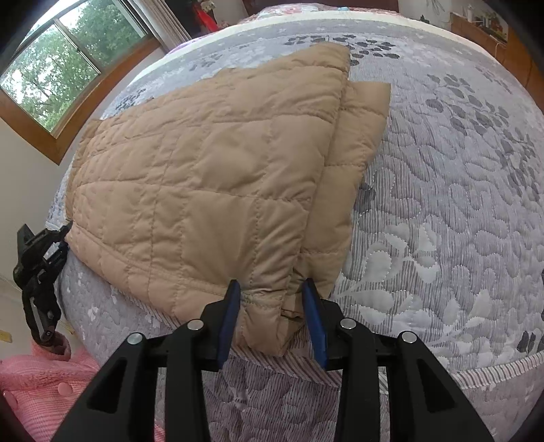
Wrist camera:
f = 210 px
What's the distance from my viewpoint to the spot at pixel x=394, y=201 in centimetres? 12.8 centimetres, roughly.
Which one is less deep in the scene, the spot at pixel x=348, y=340 or the spot at pixel x=233, y=244? It's the spot at pixel x=348, y=340.
What distance is the spot at pixel x=211, y=247 from the camera at in centimetres? Its depth is about 11.9 centimetres.
